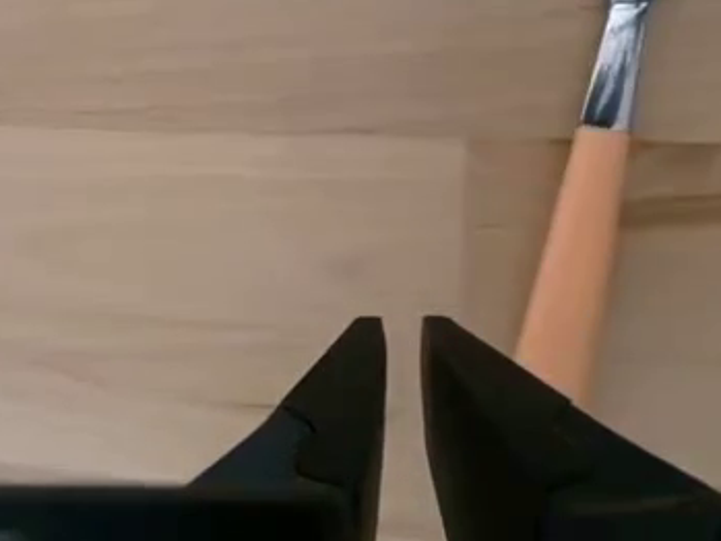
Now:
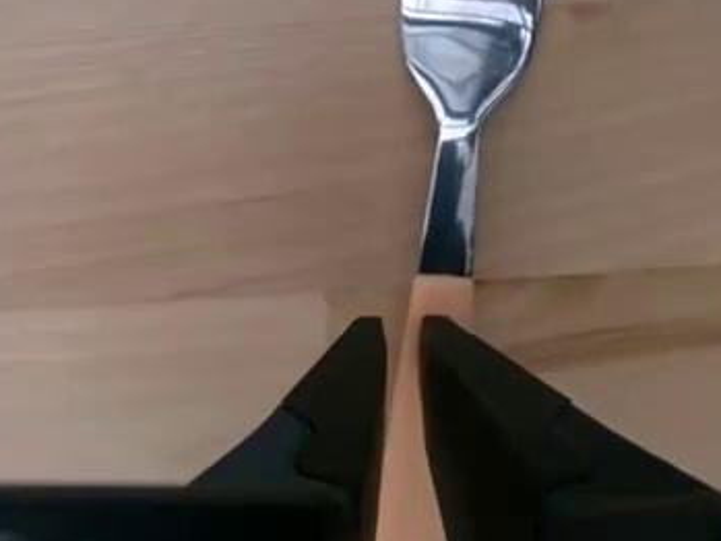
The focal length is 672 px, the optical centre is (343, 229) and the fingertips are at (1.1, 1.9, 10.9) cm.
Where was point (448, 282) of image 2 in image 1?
[601, 136]
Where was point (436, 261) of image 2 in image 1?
[595, 119]
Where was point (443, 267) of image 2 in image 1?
[602, 123]
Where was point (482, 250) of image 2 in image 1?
[638, 110]
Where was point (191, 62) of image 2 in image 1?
out of view
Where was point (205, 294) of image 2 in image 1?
[381, 132]
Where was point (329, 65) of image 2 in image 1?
out of view
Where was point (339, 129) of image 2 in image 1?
out of view
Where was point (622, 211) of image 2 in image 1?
out of view
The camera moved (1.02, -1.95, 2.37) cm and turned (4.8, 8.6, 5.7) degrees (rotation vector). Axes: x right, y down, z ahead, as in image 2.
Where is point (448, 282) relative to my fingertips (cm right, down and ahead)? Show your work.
Same point in image 1: (601, 136)
Lens distortion: small
Without the rotation = (601, 136) rotated by (-4.8, -8.6, -5.7) degrees = (482, 177)
Disparity in y = 177 - 282 = -105 px
Pixels from centre = 177 - 229 = -52 px
Depth = (focal length * move down - pixels from centre * move ahead) / disparity = (672 * (-1.95) - (-52) * 2.37) / (-105) = (-1310.4 - (-123.24)) / (-105) = -1187.16 / (-105) = 11.3 cm
Right of the camera = (x - centre x) * depth / focal length = (448 - 343) * 11.3 / 672 = 1.8 cm
Down from the camera = (y - centre y) * depth / focal length = (282 - 229) * 11.3 / 672 = 0.9 cm
Offset = (right, down, depth) - fingertips = (1.8, 0.9, 11.3) - (1.1, 1.9, 10.9) = (0.7, -1.0, 0.4) cm
Between the fingers? maybe
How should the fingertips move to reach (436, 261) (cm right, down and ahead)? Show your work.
Same point in image 1: (595, 119)
Lens distortion: small
Without the rotation = (595, 119) rotated by (-4.8, -8.6, -5.7) degrees = (475, 161)
Disparity in y = 161 - 261 = -100 px
Pixels from centre = 161 - 229 = -68 px
Depth = (focal length * move down - pixels from centre * move ahead) / disparity = (672 * (-1.95) - (-68) * 2.37) / (-100) = (-1310.4 - (-161.16)) / (-100) = -1149.24 / (-100) = 11.5 cm
Right of the camera = (x - centre x) * depth / focal length = (436 - 343) * 11.5 / 672 = 1.6 cm
Down from the camera = (y - centre y) * depth / focal length = (261 - 229) * 11.5 / 672 = 0.5 cm
Offset = (right, down, depth) - fingertips = (1.6, 0.5, 11.5) - (1.1, 1.9, 10.9) = (0.5, -1.4, 0.6) cm
Between the fingers? maybe
